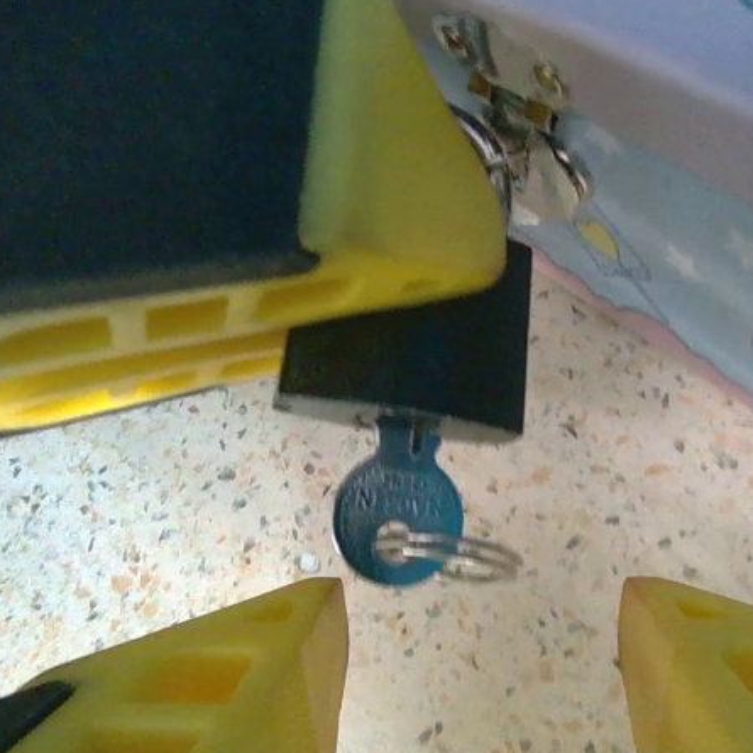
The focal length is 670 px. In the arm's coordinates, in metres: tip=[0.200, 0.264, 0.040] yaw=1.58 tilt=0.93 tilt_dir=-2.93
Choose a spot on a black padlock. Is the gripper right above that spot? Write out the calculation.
Black padlock: pixel (412, 362)
Going straight down, the gripper lands at: (525, 629)
Gap right in the image ≈ -0.002 m
Gap up in the image ≈ 0.027 m
Image right, in the arm's axes = (cos(yaw), sin(yaw)) = (cos(1.58), sin(1.58)) = (-0.009, 1.000)
Image up, in the arm's axes = (-sin(yaw), cos(yaw)) = (-1.000, -0.009)
Move = gap right * image right + gap up * image up = -0.002 * (-0.009, 1.000) + 0.027 * (-1.000, -0.009) = (-0.027, -0.002) m
Goal = tip + move = (0.200, 0.264) + (-0.027, -0.002) = (0.173, 0.262) m
Distance to move = sqrt((-0.027)^2 + (-0.002)^2) = 0.027 m
Lined up (within 0.02 m)? 0.027 >= 0.02, so no
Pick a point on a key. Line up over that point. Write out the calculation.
Key: pixel (395, 515)
Going straight down, the gripper lands at: (525, 629)
Gap right in the image ≈ -0.007 m
Gap up in the image ≈ 0.010 m
Image right, in the arm's axes = (cos(yaw), sin(yaw)) = (cos(1.58), sin(1.58)) = (-0.009, 1.000)
Image up, in the arm's axes = (-sin(yaw), cos(yaw)) = (-1.000, -0.009)
Move = gap right * image right + gap up * image up = -0.007 * (-0.009, 1.000) + 0.010 * (-1.000, -0.009) = (-0.010, -0.007) m
Goal = tip + move = (0.200, 0.264) + (-0.010, -0.007) = (0.190, 0.257) m
Distance to move = sqrt((-0.010)^2 + (-0.007)^2) = 0.012 m
Already lined up (within 0.02 m)? 0.012 < 0.02, so yes
